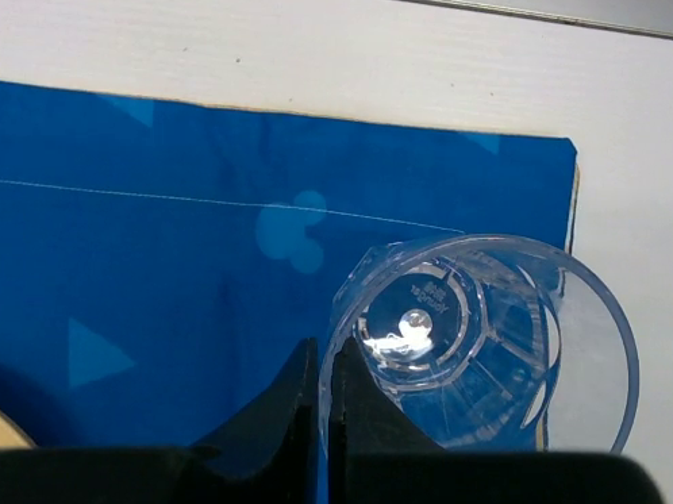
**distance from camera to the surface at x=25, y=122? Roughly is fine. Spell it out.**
twenty-four centimetres

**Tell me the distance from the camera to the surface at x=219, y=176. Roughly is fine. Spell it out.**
twenty-four centimetres

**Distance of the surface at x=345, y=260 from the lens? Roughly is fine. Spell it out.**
twenty-four centimetres

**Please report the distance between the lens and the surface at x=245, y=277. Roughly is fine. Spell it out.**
twenty-four centimetres

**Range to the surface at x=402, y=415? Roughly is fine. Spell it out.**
nine centimetres

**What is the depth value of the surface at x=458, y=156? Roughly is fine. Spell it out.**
twenty-four centimetres

